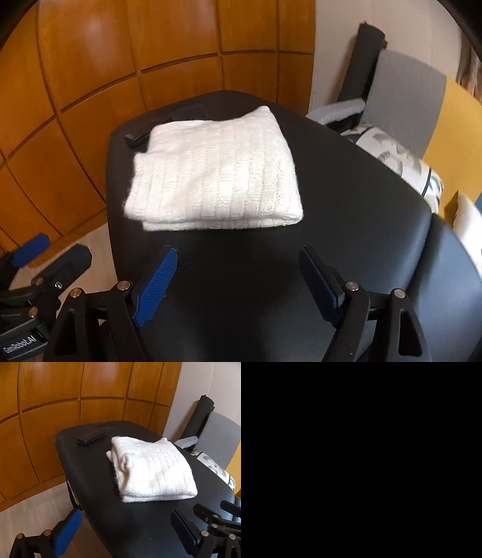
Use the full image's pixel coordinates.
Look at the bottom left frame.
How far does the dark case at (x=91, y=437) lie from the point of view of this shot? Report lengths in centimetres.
about 46.3 cm
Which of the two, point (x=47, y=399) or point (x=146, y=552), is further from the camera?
point (x=47, y=399)
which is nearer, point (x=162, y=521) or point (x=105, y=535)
point (x=105, y=535)
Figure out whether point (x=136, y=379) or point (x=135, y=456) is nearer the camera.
point (x=135, y=456)
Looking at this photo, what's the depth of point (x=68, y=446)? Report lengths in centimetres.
about 42.7 cm
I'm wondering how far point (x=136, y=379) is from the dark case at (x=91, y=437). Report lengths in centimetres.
about 72.7 cm
